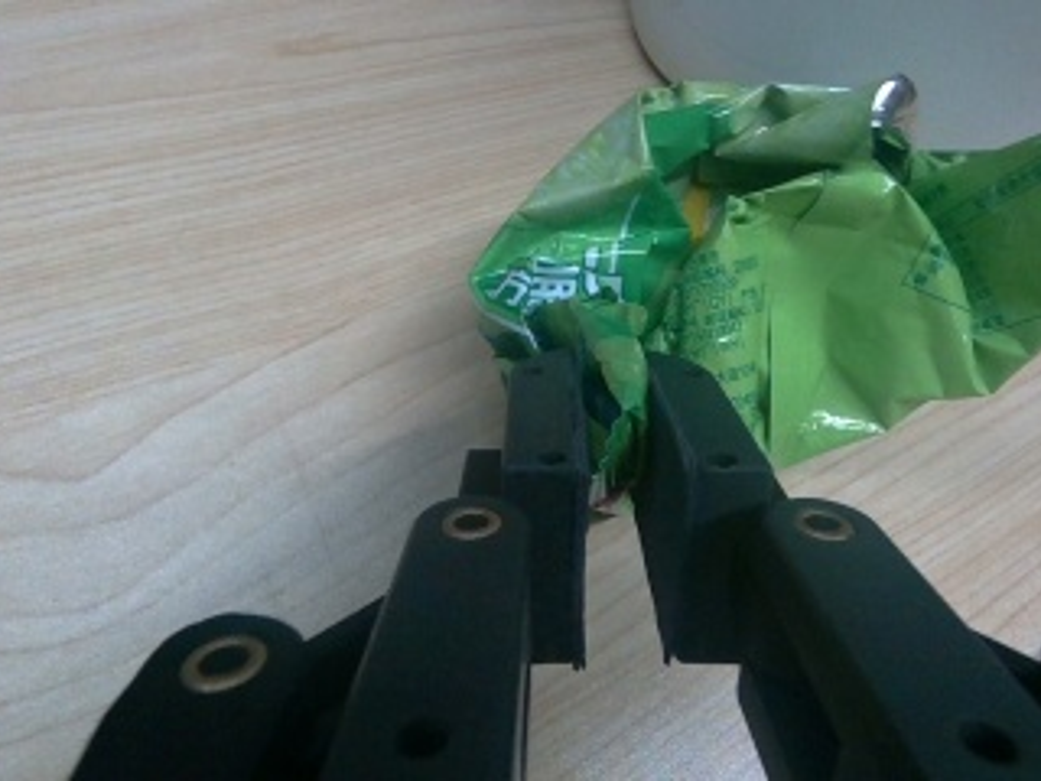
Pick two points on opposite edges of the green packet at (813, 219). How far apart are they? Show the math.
Actual size ~ 6.4 cm
Endpoints: (796, 85), (844, 443)
Apparent size = sqrt((844 - 796)**2 + (443 - 85)**2) = 361 px
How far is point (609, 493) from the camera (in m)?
0.100
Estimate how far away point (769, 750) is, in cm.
7.0
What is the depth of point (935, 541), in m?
0.151
